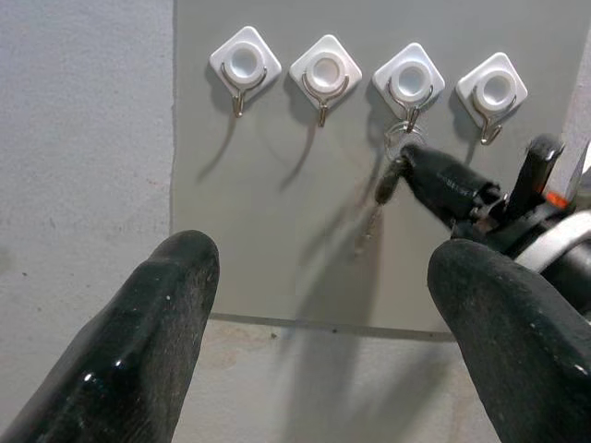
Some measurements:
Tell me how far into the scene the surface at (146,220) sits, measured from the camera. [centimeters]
30.7 cm

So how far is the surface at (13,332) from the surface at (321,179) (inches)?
11.9 in

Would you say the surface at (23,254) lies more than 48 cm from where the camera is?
no

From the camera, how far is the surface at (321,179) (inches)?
11.5 in

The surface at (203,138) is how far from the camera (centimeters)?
28.9 cm

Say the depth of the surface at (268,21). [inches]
10.6 in

